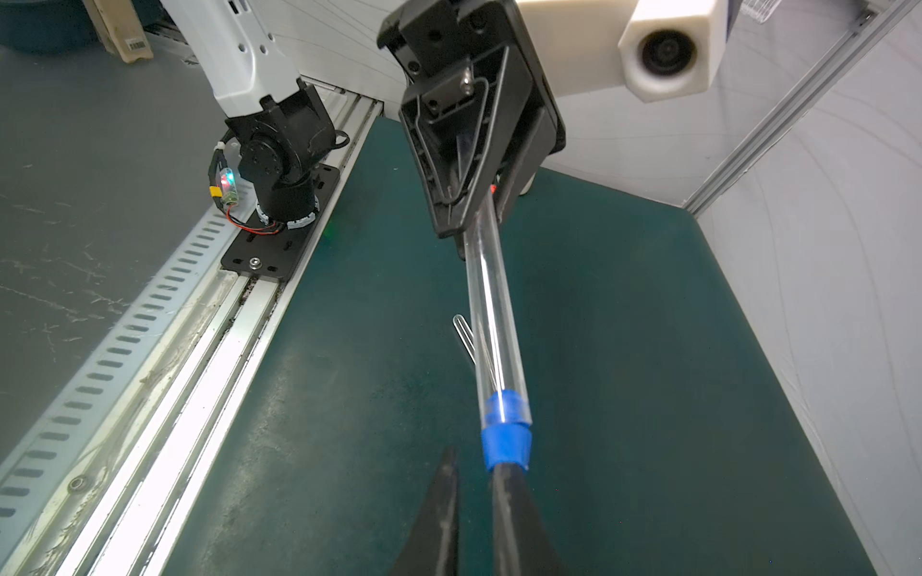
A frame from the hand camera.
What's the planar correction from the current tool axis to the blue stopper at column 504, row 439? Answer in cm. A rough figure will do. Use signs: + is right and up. [+1, +1]
